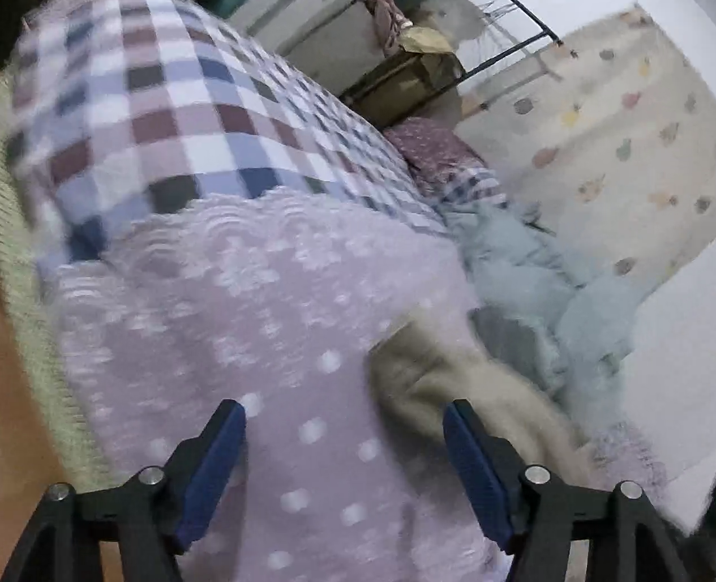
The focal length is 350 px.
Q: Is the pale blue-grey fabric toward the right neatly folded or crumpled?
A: Crumpled
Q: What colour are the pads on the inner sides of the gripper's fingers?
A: Dark blue
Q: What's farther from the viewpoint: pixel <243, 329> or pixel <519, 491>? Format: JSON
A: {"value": "pixel <243, 329>"}
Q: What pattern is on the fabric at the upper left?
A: Checked (gingham-like plaid)
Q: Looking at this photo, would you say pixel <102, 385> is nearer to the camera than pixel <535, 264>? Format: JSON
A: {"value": true}
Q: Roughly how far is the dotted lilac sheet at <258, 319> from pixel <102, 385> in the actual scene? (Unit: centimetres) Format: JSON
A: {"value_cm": 6.9}
